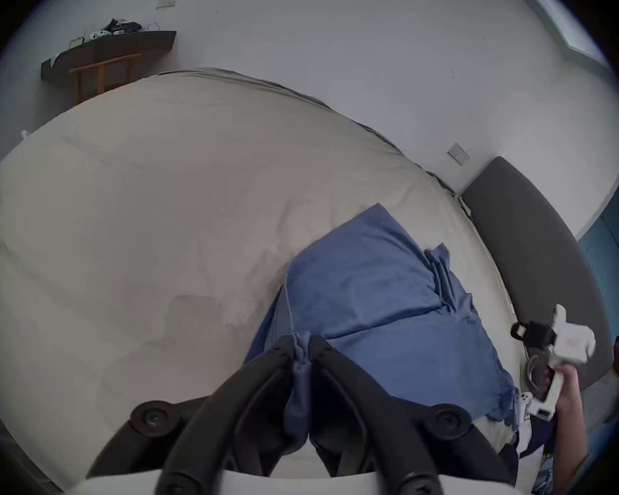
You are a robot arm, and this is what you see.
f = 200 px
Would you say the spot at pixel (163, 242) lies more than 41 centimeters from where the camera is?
no
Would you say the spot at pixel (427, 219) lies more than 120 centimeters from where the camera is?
no
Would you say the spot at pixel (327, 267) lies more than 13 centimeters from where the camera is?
yes
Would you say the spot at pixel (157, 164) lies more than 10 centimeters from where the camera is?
yes
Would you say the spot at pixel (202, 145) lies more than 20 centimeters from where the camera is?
yes
